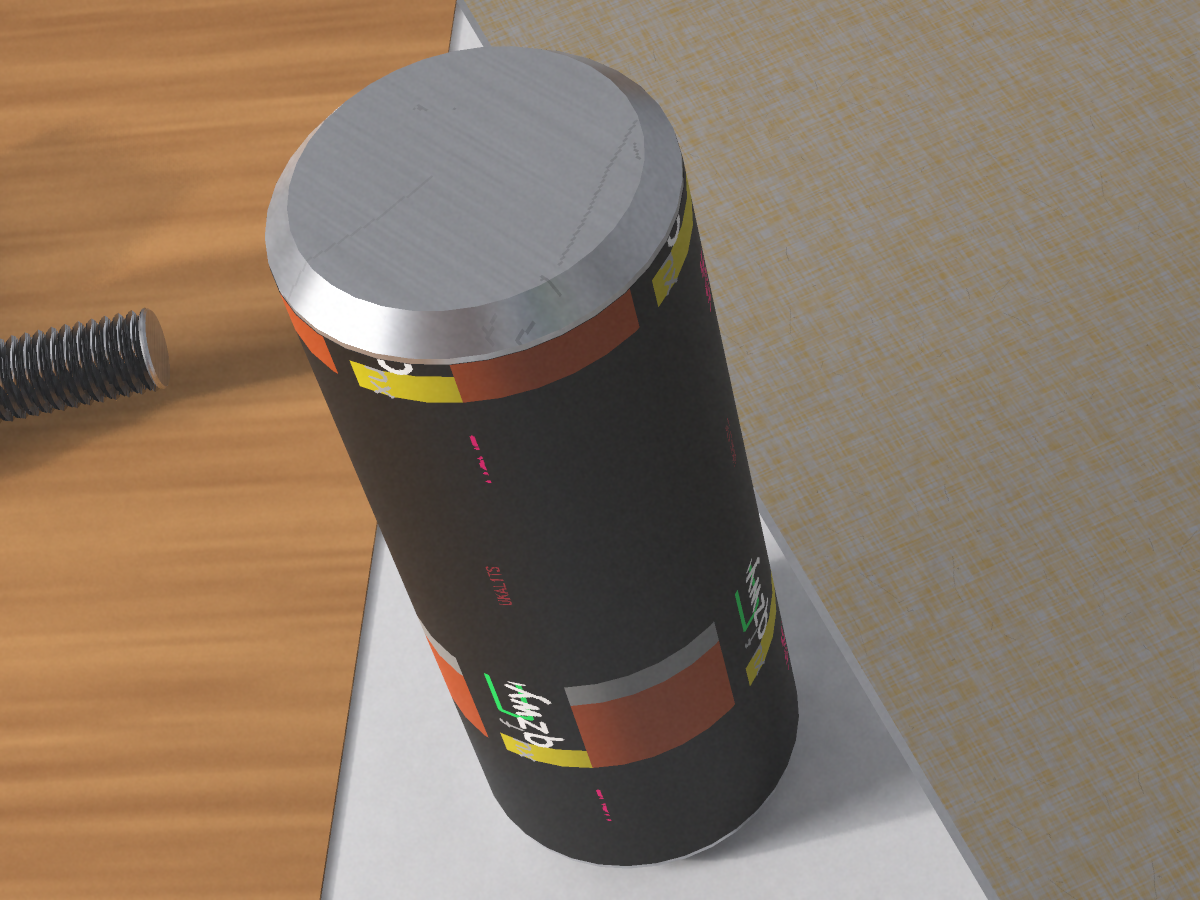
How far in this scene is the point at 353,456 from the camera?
31.3cm

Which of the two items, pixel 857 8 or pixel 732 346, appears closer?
pixel 732 346

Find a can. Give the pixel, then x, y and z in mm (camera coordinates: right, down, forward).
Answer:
(548, 439), at (-6, -1, 292)

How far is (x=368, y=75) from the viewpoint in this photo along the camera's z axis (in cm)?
50.9

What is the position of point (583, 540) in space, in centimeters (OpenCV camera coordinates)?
(-0.2, 1.2, 30.9)

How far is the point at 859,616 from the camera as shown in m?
1.539

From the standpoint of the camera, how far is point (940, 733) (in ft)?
4.840

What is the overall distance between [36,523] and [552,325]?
0.199 meters

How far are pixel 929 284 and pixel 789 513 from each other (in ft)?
0.720

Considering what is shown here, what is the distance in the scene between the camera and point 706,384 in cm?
31.0

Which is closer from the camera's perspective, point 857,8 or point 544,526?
point 544,526

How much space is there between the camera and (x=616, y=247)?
0.282 metres

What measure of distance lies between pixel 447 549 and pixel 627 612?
0.027m

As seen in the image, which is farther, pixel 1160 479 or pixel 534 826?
pixel 1160 479

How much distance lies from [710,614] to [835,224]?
144.0 cm

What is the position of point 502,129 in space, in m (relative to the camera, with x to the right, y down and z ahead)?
(-0.012, -0.040, 0.296)

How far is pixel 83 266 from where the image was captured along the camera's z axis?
1.602ft

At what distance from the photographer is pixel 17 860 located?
1.319 ft
